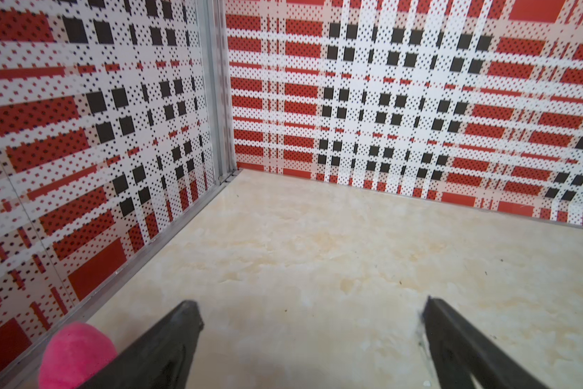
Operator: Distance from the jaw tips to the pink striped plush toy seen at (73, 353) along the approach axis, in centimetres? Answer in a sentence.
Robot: It's 2.2 cm.
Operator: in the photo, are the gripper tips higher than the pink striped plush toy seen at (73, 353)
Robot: Yes.
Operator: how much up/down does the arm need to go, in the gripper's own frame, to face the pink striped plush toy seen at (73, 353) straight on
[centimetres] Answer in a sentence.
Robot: The pink striped plush toy seen at (73, 353) is 6.8 cm down.
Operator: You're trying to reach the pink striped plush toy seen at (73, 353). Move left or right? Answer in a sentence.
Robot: I'm going with left.
